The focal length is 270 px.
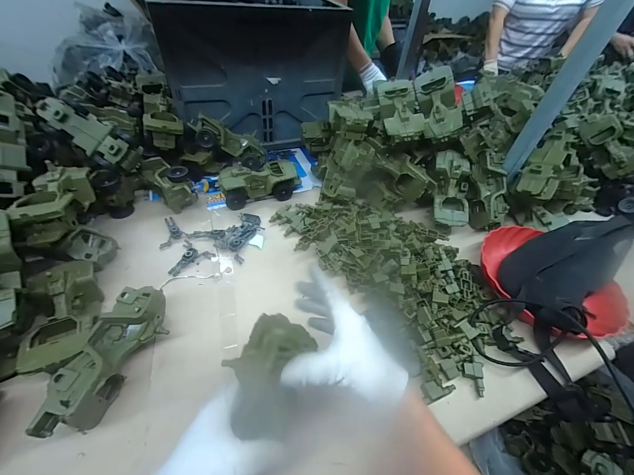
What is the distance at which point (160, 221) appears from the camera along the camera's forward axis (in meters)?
0.575

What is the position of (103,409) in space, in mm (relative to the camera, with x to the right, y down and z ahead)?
(-270, 218, 347)

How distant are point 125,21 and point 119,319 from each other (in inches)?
71.50

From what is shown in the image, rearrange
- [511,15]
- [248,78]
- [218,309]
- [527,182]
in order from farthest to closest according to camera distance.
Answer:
[511,15] > [248,78] > [527,182] > [218,309]

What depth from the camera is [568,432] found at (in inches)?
31.36

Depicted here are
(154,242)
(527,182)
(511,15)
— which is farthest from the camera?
(511,15)

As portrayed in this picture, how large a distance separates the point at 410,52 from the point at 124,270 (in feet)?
2.986

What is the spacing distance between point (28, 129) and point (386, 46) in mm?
1191

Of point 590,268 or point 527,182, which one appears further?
point 527,182

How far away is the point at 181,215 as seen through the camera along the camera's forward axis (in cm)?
60.5

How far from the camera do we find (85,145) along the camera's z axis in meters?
0.538

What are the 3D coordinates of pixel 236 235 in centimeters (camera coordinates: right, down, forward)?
(-16.8, -0.3, 57.1)

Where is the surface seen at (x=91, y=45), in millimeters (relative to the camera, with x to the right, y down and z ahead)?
(-1081, -919, 1314)

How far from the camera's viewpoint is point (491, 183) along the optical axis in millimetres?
626

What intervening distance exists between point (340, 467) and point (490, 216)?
0.547 metres

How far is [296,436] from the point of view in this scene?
34.5 centimetres

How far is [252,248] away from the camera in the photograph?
0.560 meters

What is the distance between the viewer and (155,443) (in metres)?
0.345

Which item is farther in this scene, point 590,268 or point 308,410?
point 590,268

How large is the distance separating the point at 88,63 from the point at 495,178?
1.735m

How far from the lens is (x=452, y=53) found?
1962 millimetres

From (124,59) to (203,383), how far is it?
5.441 feet

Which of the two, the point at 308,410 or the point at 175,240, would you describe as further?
the point at 175,240
